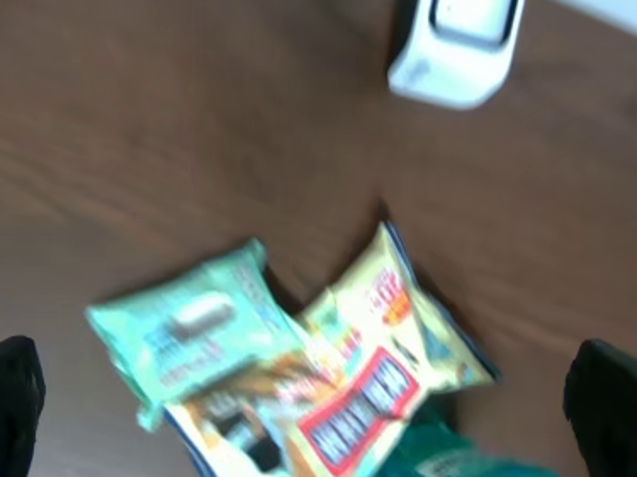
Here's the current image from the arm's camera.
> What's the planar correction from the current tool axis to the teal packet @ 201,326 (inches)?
Left by 2.6 inches, down by 6.9 inches
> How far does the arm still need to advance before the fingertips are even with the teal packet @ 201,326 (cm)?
20.9 centimetres
